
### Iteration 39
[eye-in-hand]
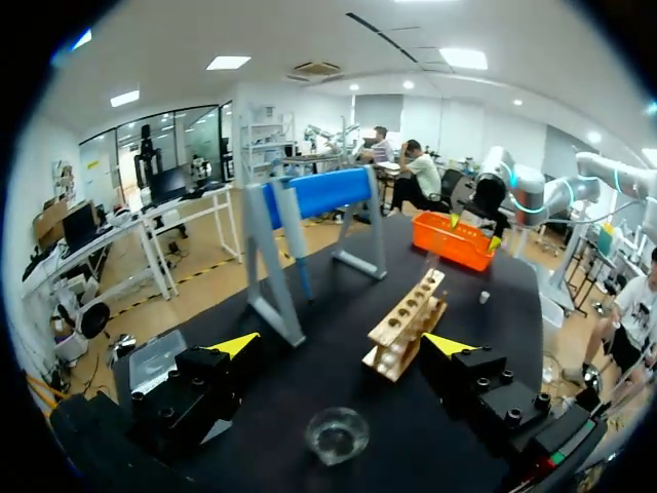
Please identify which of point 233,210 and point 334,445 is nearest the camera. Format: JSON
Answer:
{"answer": "point 334,445"}
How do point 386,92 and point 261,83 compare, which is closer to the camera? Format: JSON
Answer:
{"answer": "point 261,83"}

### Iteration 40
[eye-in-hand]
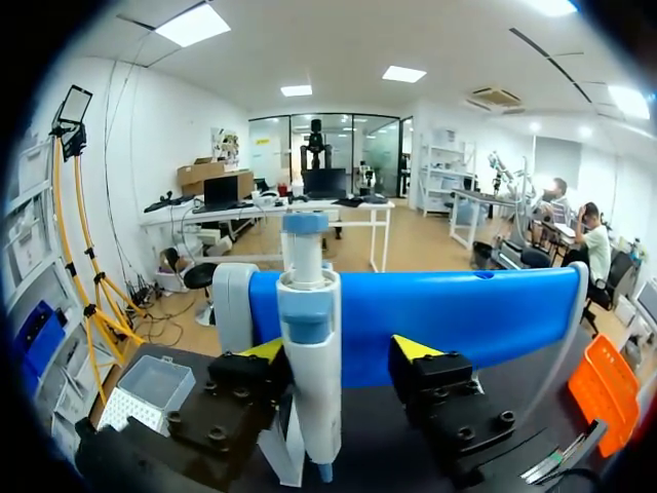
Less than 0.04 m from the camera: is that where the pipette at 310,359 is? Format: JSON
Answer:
{"answer": false}
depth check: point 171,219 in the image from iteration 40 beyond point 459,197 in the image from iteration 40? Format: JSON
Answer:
{"answer": false}
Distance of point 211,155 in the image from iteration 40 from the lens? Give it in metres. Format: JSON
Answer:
{"answer_m": 3.06}

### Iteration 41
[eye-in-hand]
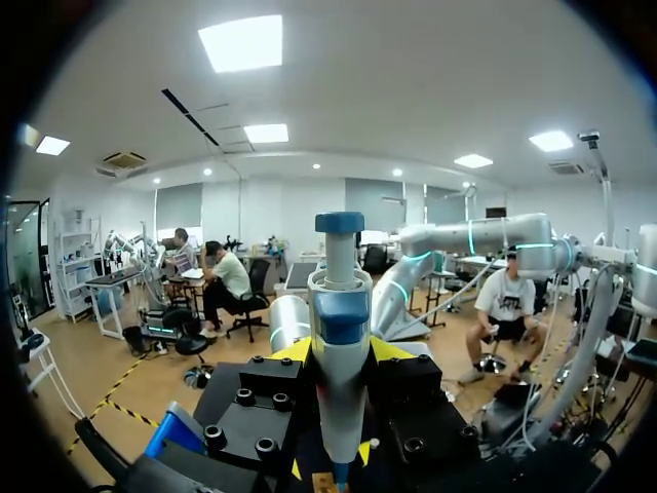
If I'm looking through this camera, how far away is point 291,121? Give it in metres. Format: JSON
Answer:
{"answer_m": 2.39}
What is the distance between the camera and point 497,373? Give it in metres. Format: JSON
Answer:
{"answer_m": 1.41}
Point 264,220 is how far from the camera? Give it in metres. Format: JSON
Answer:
{"answer_m": 5.00}

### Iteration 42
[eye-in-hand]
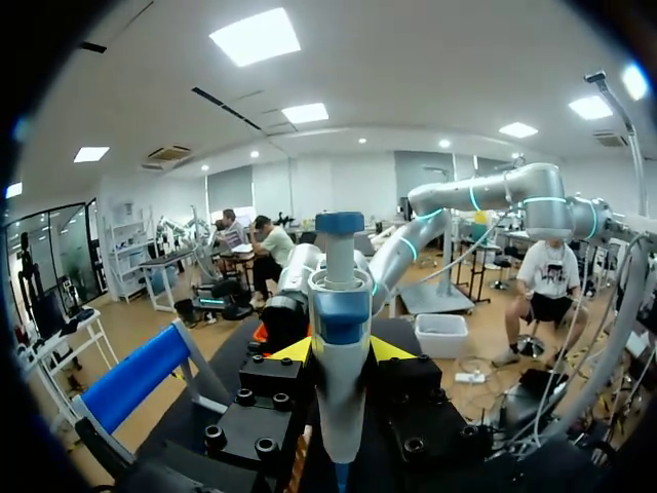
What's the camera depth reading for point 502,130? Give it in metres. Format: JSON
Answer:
{"answer_m": 2.64}

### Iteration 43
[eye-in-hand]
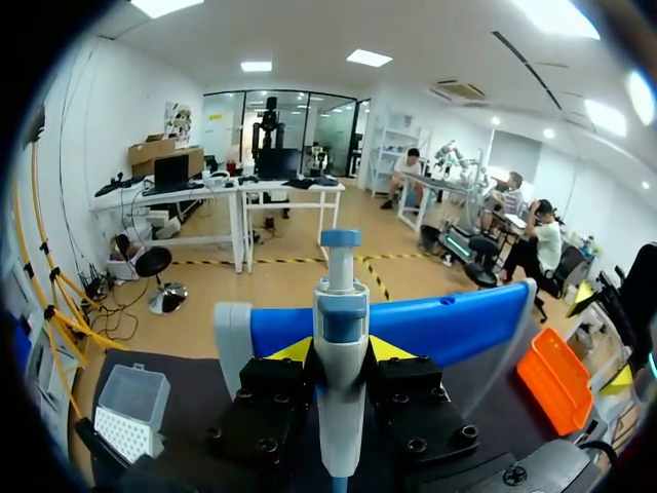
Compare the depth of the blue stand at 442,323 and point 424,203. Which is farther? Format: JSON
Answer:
{"answer": "point 424,203"}
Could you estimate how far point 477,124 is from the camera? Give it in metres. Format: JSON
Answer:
{"answer_m": 4.18}
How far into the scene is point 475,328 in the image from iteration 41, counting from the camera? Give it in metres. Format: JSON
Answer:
{"answer_m": 1.46}
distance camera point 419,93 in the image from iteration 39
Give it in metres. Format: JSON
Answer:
{"answer_m": 3.89}
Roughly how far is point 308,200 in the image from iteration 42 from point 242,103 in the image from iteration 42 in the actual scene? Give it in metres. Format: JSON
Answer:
{"answer_m": 3.34}
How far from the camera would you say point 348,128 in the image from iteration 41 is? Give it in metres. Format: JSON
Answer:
{"answer_m": 2.65}
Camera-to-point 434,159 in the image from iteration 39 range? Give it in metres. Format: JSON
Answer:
{"answer_m": 4.16}
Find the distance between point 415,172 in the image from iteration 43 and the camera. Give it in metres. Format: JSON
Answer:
{"answer_m": 3.61}
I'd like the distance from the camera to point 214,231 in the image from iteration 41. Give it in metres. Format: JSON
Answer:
{"answer_m": 4.82}
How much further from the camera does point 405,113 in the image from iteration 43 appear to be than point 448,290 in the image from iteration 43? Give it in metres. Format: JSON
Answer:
{"answer_m": 1.89}
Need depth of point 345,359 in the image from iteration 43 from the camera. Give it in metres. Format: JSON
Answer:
{"answer_m": 0.09}
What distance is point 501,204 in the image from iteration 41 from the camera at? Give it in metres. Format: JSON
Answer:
{"answer_m": 5.17}
